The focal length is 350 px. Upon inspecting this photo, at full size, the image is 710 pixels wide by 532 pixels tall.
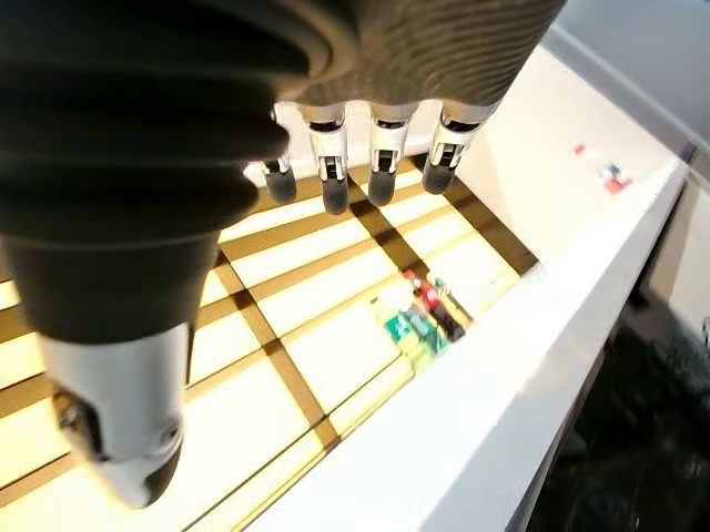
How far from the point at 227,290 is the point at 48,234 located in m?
0.945

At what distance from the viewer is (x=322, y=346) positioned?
2.992 ft

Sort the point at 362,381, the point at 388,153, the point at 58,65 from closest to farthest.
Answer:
the point at 58,65 < the point at 388,153 < the point at 362,381

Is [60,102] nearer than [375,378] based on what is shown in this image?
Yes

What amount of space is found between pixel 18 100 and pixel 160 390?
0.198 ft

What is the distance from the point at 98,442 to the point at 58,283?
0.042 metres

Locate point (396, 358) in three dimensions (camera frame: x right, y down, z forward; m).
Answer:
(0.161, 0.209, 0.964)

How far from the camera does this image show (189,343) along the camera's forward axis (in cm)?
8.4

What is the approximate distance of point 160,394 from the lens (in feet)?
0.268

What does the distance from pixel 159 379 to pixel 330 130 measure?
0.106m

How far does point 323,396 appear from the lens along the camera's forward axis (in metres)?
0.834

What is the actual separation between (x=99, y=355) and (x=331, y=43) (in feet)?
0.250

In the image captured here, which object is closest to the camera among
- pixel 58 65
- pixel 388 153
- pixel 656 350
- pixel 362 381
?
pixel 58 65

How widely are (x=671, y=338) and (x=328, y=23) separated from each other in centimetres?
62.9

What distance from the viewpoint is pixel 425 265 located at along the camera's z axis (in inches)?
47.66

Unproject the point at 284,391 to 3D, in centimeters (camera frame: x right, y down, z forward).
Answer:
(-13.5, 27.7, 89.0)

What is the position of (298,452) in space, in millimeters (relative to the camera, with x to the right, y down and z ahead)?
(-91, 397, 819)

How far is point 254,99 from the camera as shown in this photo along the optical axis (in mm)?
64

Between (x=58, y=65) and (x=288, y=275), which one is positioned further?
(x=288, y=275)

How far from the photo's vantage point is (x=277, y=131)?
0.073 meters

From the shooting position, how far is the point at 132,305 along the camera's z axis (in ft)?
0.219

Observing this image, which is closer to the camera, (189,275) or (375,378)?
(189,275)

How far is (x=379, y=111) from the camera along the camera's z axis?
0.119 m
